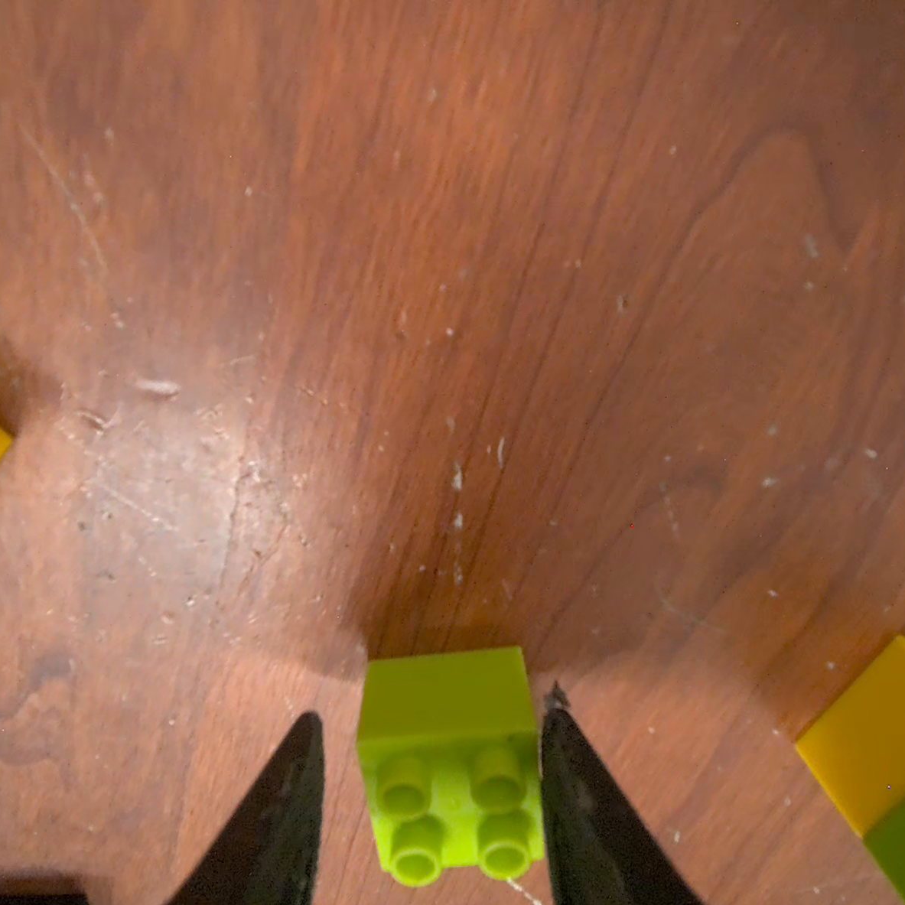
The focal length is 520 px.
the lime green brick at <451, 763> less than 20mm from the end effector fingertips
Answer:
Yes
